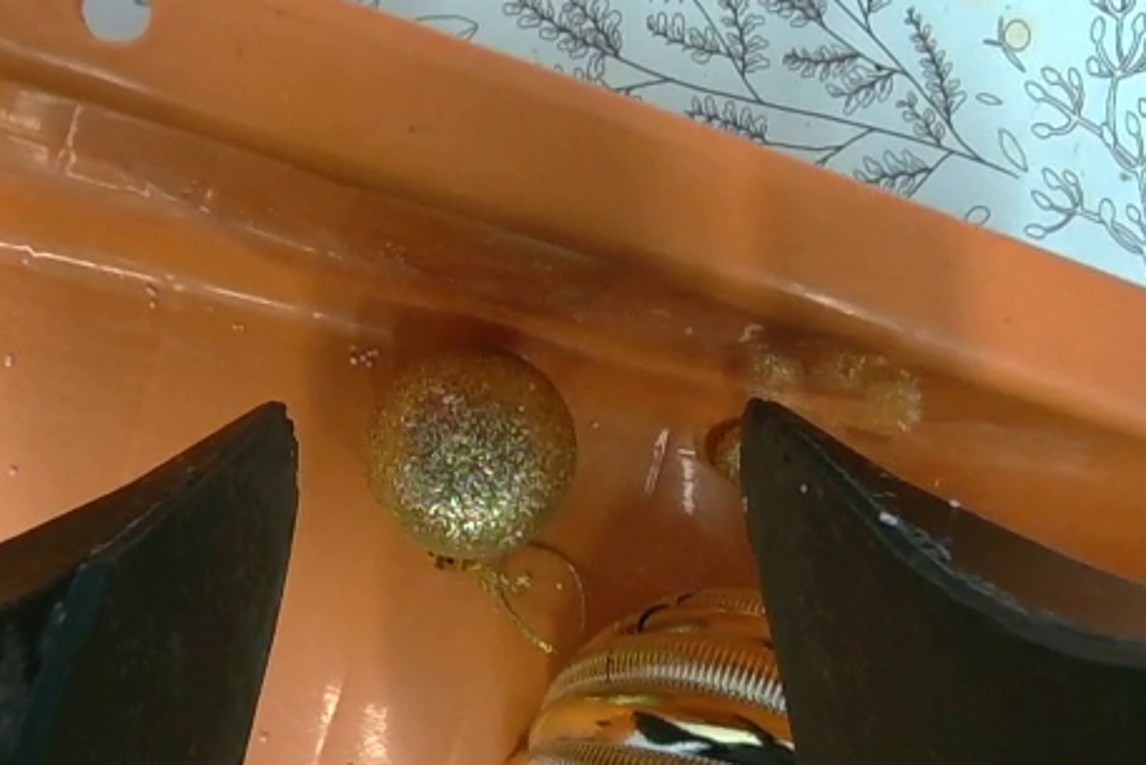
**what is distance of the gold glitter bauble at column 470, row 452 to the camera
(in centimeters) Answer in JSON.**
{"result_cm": 16.3}

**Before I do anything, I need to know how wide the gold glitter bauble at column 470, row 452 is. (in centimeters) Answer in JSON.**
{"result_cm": 3.5}

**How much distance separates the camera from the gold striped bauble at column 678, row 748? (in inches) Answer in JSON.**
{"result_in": 6.1}

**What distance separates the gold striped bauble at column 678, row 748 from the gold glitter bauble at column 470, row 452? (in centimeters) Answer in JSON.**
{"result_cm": 5.7}

